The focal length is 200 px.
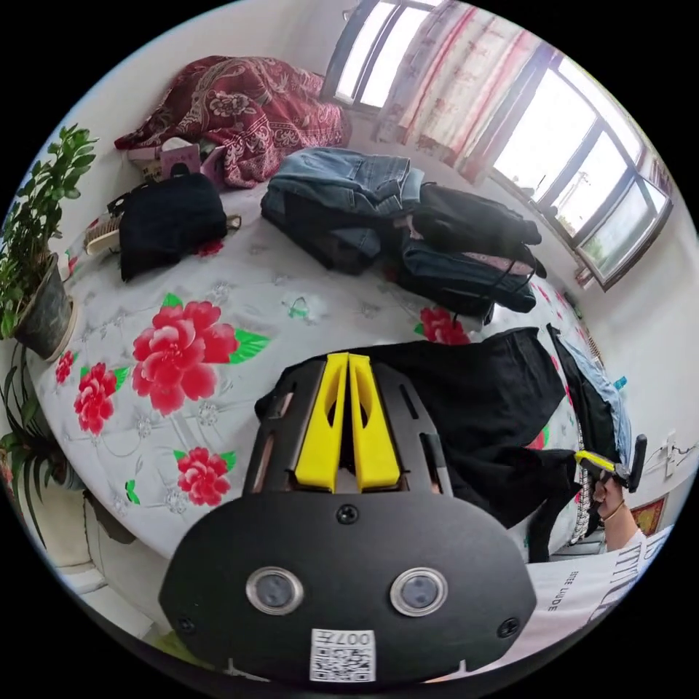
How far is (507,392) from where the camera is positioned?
0.429 m

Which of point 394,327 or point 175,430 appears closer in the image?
point 175,430

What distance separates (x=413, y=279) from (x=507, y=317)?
1.559ft

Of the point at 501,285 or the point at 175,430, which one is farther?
the point at 501,285

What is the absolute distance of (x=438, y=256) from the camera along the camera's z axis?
37.3cm

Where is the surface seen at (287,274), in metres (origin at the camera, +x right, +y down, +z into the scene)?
(-0.138, -0.172, 0.411)

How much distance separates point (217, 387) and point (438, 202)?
0.552 m

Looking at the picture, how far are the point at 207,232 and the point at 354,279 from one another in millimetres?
370

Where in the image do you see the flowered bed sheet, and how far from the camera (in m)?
(218, 290), 0.345 m

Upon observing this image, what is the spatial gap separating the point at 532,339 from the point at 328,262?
775 mm

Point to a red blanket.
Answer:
(240,109)

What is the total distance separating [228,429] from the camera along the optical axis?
0.251 metres

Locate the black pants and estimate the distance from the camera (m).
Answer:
(480, 393), 0.395 m

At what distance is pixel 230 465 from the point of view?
0.753 feet

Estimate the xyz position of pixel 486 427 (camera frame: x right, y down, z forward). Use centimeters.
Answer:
(28.8, 15.5, 36.2)

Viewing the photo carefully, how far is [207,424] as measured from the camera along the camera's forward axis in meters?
0.244

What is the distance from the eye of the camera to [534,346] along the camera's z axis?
0.582 meters

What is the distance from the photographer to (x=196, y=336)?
0.960ft

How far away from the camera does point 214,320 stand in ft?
1.037

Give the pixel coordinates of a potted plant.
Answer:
(37, 290)
